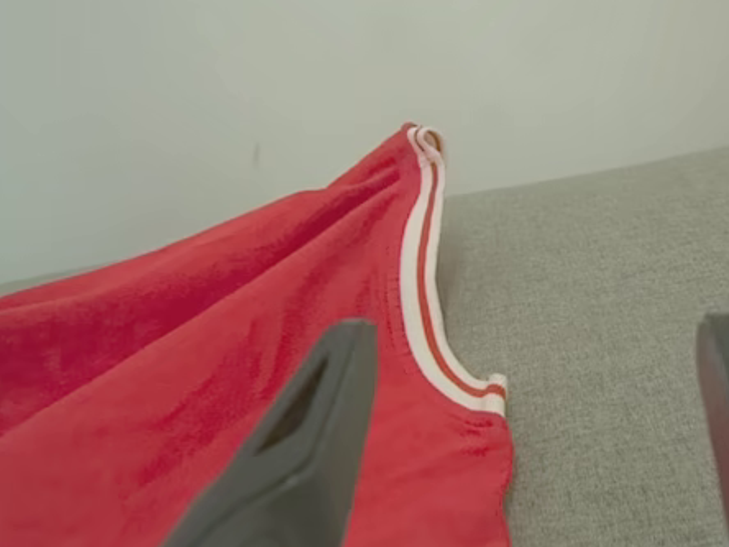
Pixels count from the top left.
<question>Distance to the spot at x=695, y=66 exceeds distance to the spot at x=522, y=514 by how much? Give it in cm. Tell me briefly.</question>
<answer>by 34.8 centimeters</answer>
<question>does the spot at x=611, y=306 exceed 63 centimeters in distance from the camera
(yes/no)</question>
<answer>No</answer>
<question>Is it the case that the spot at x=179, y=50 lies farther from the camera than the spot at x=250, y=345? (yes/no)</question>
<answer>Yes</answer>
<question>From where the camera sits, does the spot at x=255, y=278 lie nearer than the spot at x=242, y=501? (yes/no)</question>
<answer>No</answer>
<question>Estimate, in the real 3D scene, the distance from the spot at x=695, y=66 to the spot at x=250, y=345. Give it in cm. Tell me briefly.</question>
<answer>Approximately 43.8 centimeters.</answer>
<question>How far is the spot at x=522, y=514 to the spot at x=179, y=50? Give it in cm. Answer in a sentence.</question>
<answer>It's about 48.6 centimeters.</answer>
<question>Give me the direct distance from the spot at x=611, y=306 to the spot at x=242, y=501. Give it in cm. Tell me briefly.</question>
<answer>Best guess: 24.7 centimeters.</answer>
